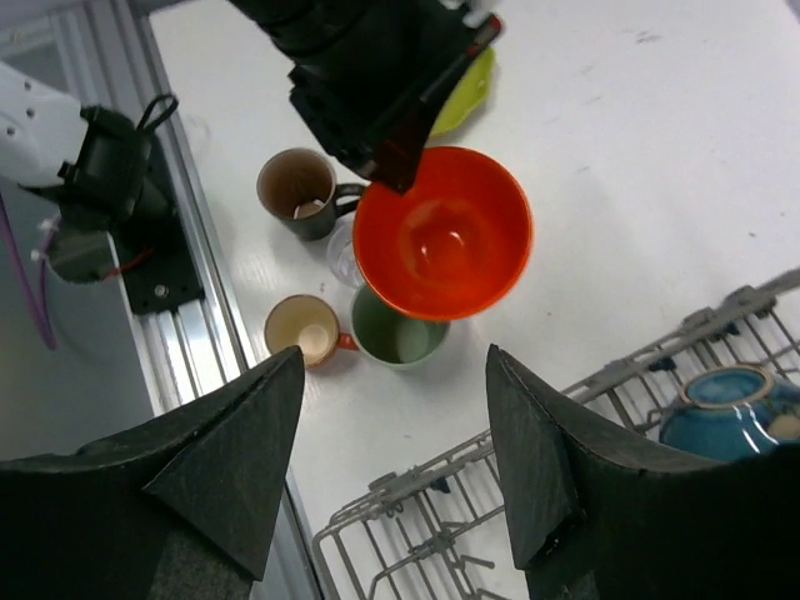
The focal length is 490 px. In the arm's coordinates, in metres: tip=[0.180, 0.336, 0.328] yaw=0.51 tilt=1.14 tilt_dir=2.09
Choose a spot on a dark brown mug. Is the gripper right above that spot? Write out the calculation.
Dark brown mug: pixel (298, 190)
Spot straight below the gripper: (413, 405)
Error right in the image ~ -0.113 m
Error up in the image ~ 0.203 m
Image right, in the arm's axes = (cos(yaw), sin(yaw)) = (cos(0.51), sin(0.51)) = (0.873, 0.488)
Image up, in the arm's axes = (-sin(yaw), cos(yaw)) = (-0.488, 0.873)
Move = error right * image right + error up * image up = -0.113 * (0.873, 0.488) + 0.203 * (-0.488, 0.873) = (-0.198, 0.122) m
New position = tip + move = (0.180, 0.336) + (-0.198, 0.122) = (-0.018, 0.458) m
Distance to move = sqrt((-0.198)**2 + 0.122**2) = 0.233 m
Lined up (within 0.02 m)? 0.233 >= 0.02, so no
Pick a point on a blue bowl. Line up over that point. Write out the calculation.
Blue bowl: pixel (731, 413)
Spot straight below the gripper: (413, 405)
Error right in the image ~ 0.219 m
Error up in the image ~ -0.010 m
Image right, in the arm's axes = (cos(yaw), sin(yaw)) = (cos(0.51), sin(0.51)) = (0.873, 0.488)
Image up, in the arm's axes = (-sin(yaw), cos(yaw)) = (-0.488, 0.873)
Move = error right * image right + error up * image up = 0.219 * (0.873, 0.488) + (-0.010) * (-0.488, 0.873) = (0.196, 0.098) m
New position = tip + move = (0.180, 0.336) + (0.196, 0.098) = (0.376, 0.434) m
Distance to move = sqrt(0.196**2 + 0.098**2) = 0.219 m
Already lined up (within 0.02 m)? 0.219 >= 0.02, so no
